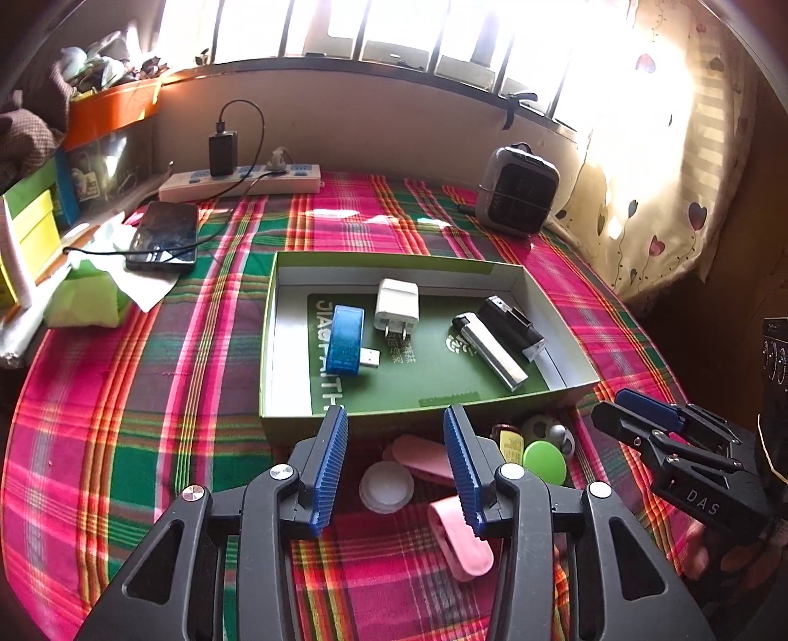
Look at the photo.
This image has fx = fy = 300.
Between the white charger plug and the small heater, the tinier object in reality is the white charger plug.
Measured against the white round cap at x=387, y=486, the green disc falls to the right in the image.
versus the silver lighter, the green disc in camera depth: closer
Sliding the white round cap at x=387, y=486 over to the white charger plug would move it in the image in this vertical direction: up.
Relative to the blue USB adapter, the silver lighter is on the right in the image.
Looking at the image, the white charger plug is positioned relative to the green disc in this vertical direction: up.
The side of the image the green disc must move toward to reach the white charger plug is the left.
